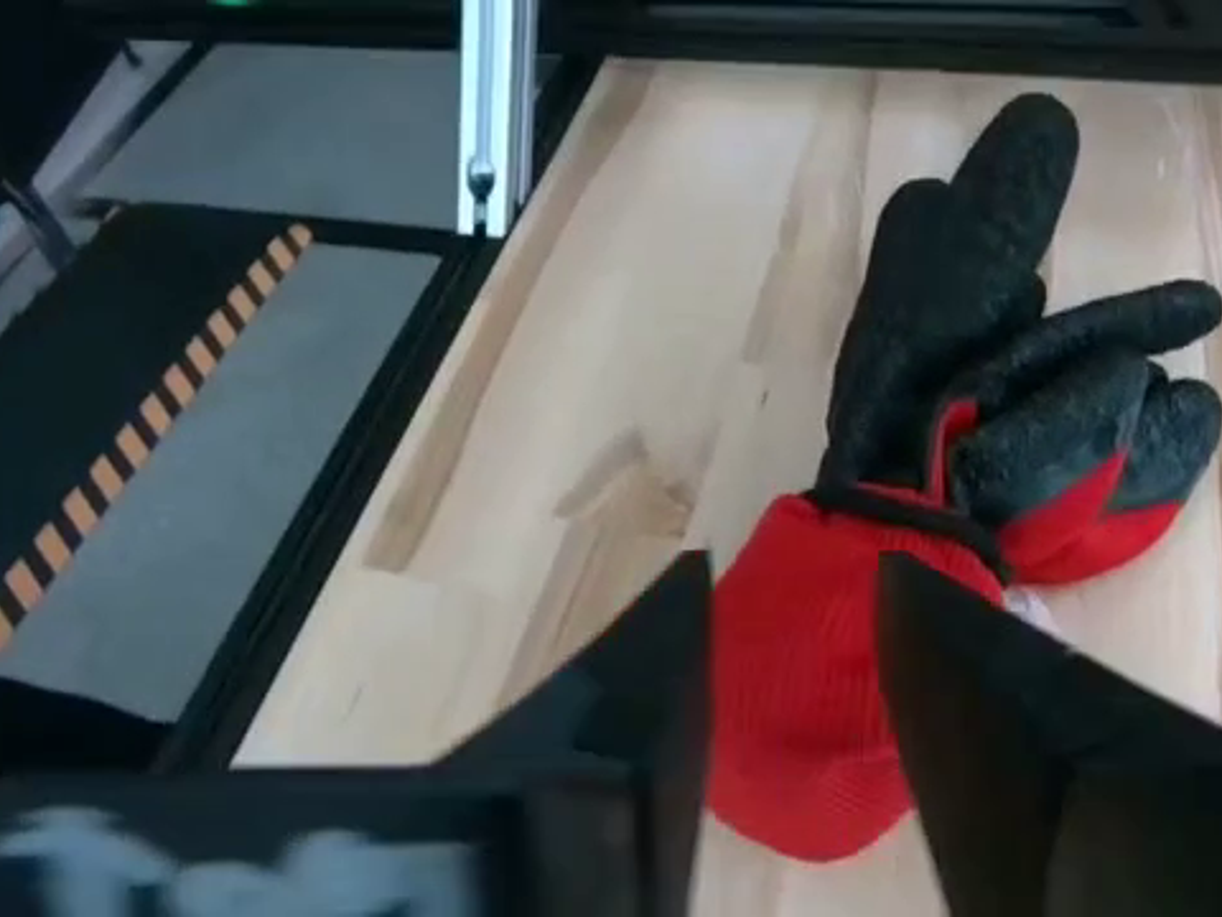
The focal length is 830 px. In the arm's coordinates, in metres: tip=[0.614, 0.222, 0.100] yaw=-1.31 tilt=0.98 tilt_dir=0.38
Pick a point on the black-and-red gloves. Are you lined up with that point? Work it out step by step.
Black-and-red gloves: at (991, 408)
Going straight down, the gripper lands at: (837, 702)
Error right in the picture: about 0.037 m
Error up in the picture: about 0.066 m
Picture right, in the arm's axes = (cos(yaw), sin(yaw)) = (cos(-1.31), sin(-1.31)) = (0.258, -0.966)
Picture up, in the arm's axes = (-sin(yaw), cos(yaw)) = (0.966, 0.258)
Move = error right * picture right + error up * picture up = 0.037 * (0.258, -0.966) + 0.066 * (0.966, 0.258) = (0.073, -0.019) m
Target = tip + move = (0.614, 0.222) + (0.073, -0.019) = (0.687, 0.203) m
Distance to move = sqrt(0.073^2 + (-0.019)^2) = 0.075 m
Lined up (within 0.02 m)? 0.075 >= 0.02, so no
